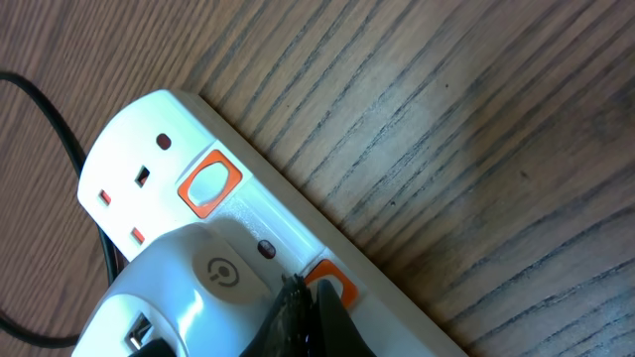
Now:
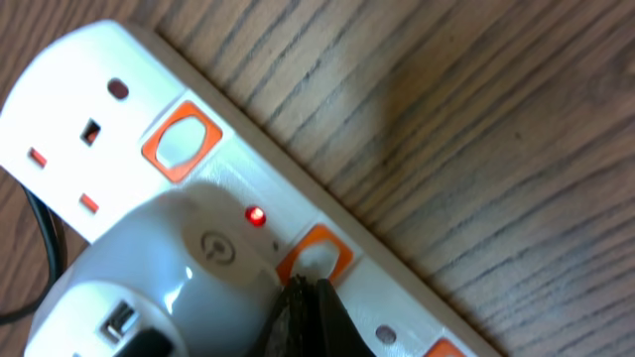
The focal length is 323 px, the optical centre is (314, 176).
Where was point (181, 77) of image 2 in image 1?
[212, 131]
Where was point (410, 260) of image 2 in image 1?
[425, 304]
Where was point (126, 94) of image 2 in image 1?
[169, 146]
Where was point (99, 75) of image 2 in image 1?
[151, 132]
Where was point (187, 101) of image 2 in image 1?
[215, 150]
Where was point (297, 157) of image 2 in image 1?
[311, 197]
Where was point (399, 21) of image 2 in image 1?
[397, 74]
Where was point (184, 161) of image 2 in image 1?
[209, 199]
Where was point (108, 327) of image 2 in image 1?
[131, 338]
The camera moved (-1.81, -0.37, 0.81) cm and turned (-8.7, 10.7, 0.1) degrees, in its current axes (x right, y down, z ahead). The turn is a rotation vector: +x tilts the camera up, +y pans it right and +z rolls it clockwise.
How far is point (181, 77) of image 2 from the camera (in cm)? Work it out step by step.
Match in image 1: (212, 131)
Lens distortion: small
Without the rotation = (212, 131) rotated by (8.7, -10.7, -0.1) degrees = (135, 74)
Shift in x = 135 − 181 = -46 px
Pixels from centre = 135 − 314 = -179 px
Depth = (focal length × move right − pixels from centre × move ahead) / shift = (323 × (-1.81) − (-179) × 0.81) / (-46) = (-584.63 − (-144.99)) / (-46) = -439.64 / (-46) = 9.6 cm
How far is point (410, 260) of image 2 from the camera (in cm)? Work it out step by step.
Match in image 1: (425, 304)
Lens distortion: small
Without the rotation = (425, 304) rotated by (8.7, -10.7, -0.1) degrees = (358, 246)
Shift in x = 358 − 410 = -52 px
Pixels from centre = 358 − 314 = 44 px
Depth = (focal length × move right − pixels from centre × move ahead) / shift = (323 × (-1.81) − 44 × 0.81) / (-52) = (-584.63 − 35.64) / (-52) = -620.27 / (-52) = 11.9 cm
